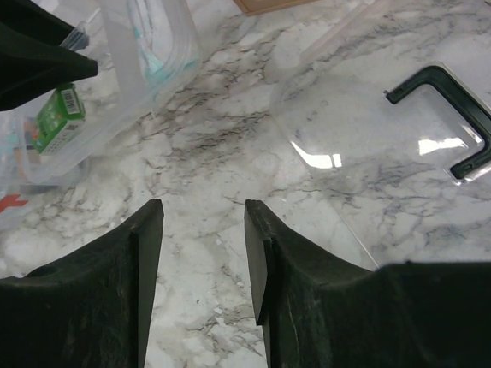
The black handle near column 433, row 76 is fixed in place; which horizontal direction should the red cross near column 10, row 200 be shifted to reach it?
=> right
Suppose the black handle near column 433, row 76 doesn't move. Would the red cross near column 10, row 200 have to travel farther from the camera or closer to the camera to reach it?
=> closer
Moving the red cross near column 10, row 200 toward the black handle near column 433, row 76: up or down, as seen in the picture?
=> up
